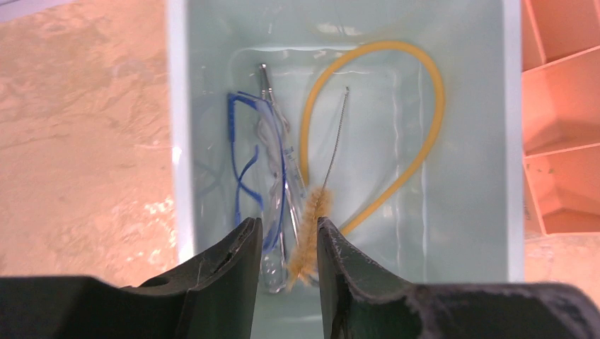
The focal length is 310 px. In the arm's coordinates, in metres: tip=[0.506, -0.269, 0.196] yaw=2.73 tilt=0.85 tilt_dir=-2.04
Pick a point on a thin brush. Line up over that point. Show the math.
Thin brush: pixel (319, 201)
Going straight down, the gripper lands at: (286, 199)
Error right in the picture: about 0.029 m
Error up in the picture: about 0.001 m
Picture right, in the arm's axes = (cos(yaw), sin(yaw)) = (cos(2.73), sin(2.73)) = (-0.916, 0.400)
Picture up, in the arm's axes = (-sin(yaw), cos(yaw)) = (-0.400, -0.916)
Move = error right * picture right + error up * picture up = 0.029 * (-0.916, 0.400) + 0.001 * (-0.400, -0.916) = (-0.027, 0.011) m
Target = tip + move = (0.506, -0.269) + (-0.027, 0.011) = (0.479, -0.258) m
Distance to move = sqrt((-0.027)^2 + 0.011^2) = 0.029 m
Lined up before the move (within 0.02 m)? 0.029 >= 0.02, so no
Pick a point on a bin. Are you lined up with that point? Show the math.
Bin: pixel (442, 233)
Going straight down, the gripper lands at: (286, 199)
Error right in the picture: about 0.136 m
Error up in the picture: about -0.026 m
Picture right, in the arm's axes = (cos(yaw), sin(yaw)) = (cos(2.73), sin(2.73)) = (-0.916, 0.400)
Picture up, in the arm's axes = (-sin(yaw), cos(yaw)) = (-0.400, -0.916)
Move = error right * picture right + error up * picture up = 0.136 * (-0.916, 0.400) + (-0.026) * (-0.400, -0.916) = (-0.114, 0.078) m
Target = tip + move = (0.506, -0.269) + (-0.114, 0.078) = (0.392, -0.191) m
Distance to move = sqrt((-0.114)^2 + 0.078^2) = 0.138 m
Lined up (within 0.02 m)? 0.138 >= 0.02, so no
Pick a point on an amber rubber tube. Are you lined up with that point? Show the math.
Amber rubber tube: pixel (393, 45)
Going straight down, the gripper lands at: (286, 199)
Error right in the picture: about 0.092 m
Error up in the picture: about 0.138 m
Picture right, in the arm's axes = (cos(yaw), sin(yaw)) = (cos(2.73), sin(2.73)) = (-0.916, 0.400)
Picture up, in the arm's axes = (-sin(yaw), cos(yaw)) = (-0.400, -0.916)
Move = error right * picture right + error up * picture up = 0.092 * (-0.916, 0.400) + 0.138 * (-0.400, -0.916) = (-0.139, -0.090) m
Target = tip + move = (0.506, -0.269) + (-0.139, -0.090) = (0.367, -0.359) m
Distance to move = sqrt((-0.139)^2 + (-0.090)^2) = 0.166 m
Lined up (within 0.02 m)? 0.166 >= 0.02, so no
